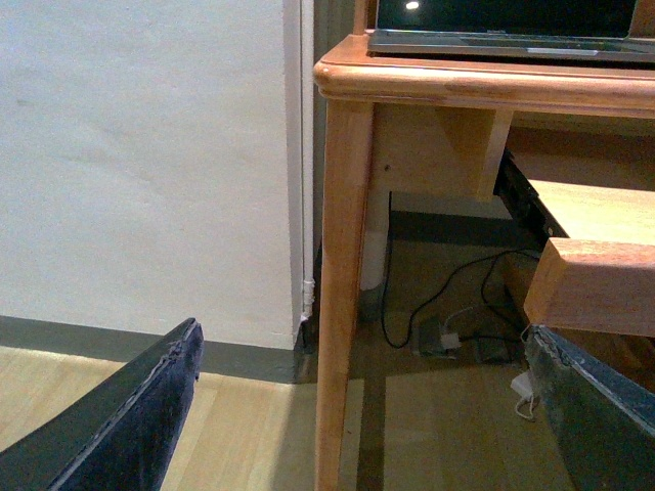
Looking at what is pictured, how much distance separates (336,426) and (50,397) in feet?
2.400

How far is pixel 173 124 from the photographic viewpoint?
66.2 cm

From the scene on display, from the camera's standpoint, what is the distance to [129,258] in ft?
2.682

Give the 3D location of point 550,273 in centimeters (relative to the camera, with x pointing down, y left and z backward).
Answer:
(1.2, -11.6, -21.0)

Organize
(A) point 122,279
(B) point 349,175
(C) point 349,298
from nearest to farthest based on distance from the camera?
(B) point 349,175 < (C) point 349,298 < (A) point 122,279

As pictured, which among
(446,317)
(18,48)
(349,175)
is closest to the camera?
(349,175)

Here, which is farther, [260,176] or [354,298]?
[260,176]

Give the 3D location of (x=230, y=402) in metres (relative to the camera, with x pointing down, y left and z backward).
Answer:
(0.346, 0.219, -0.928)

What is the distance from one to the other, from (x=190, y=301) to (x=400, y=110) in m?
0.656

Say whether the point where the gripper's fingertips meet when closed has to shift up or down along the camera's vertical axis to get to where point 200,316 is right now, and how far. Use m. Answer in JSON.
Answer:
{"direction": "down", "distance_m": 0.121}

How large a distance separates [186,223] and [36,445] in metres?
0.737

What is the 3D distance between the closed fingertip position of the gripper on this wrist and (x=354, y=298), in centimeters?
35.3

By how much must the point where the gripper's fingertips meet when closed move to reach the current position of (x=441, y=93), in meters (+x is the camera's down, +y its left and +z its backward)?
(-0.137, -0.075, -0.197)

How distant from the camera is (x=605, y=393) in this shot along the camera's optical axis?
0.075 m

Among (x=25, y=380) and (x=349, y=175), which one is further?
(x=25, y=380)

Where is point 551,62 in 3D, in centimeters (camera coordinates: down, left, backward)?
(-15.1, -18.0, -32.5)

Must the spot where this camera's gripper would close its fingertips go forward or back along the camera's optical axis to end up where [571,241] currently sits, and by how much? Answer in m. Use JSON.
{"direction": "forward", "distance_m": 0.109}

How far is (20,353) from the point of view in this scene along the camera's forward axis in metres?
1.009

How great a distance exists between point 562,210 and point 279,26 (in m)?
0.472

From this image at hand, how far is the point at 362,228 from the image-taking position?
410 mm

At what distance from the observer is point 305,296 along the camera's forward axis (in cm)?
95.3

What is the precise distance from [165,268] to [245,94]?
39.2 centimetres

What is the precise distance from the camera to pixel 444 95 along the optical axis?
0.299 metres

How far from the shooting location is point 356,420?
0.901 m

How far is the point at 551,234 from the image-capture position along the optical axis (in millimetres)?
262

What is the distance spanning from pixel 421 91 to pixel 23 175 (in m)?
0.765

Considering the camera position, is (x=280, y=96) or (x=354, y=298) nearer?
(x=354, y=298)
